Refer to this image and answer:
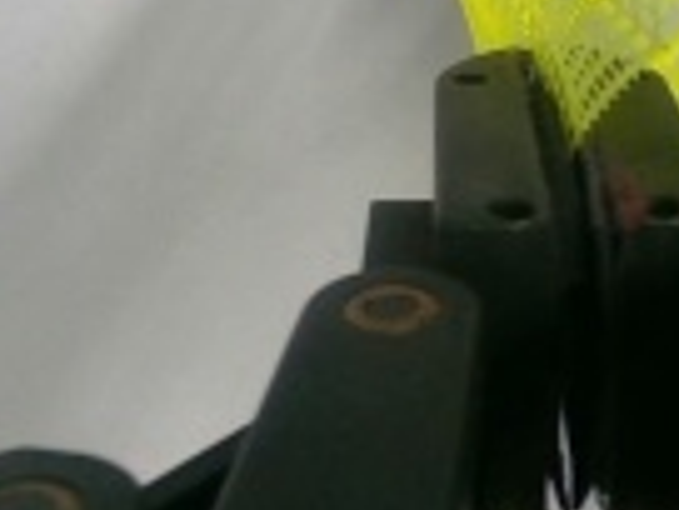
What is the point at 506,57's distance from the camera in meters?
0.13

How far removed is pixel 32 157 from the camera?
16.7 centimetres

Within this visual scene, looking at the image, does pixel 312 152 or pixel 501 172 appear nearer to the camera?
pixel 501 172

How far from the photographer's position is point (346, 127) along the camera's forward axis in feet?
0.57

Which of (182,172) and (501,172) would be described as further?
(182,172)

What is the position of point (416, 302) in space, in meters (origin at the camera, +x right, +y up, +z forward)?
(0.006, -0.003, 0.081)

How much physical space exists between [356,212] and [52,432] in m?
0.06

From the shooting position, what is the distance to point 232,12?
167mm

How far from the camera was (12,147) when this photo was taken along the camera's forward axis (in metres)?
0.17

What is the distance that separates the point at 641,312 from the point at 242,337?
0.324ft

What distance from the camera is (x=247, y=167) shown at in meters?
0.17

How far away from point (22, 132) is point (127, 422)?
0.05 metres

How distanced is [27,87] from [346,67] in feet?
0.15

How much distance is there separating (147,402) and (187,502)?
106 mm

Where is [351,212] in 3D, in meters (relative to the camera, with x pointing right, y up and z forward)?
(0.003, 0.007, 0.175)

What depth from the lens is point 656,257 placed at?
8.4 centimetres

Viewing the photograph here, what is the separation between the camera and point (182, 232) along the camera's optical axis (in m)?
0.17

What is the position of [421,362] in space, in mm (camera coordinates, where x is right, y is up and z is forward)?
(6, -7, 74)

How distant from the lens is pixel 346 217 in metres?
0.17
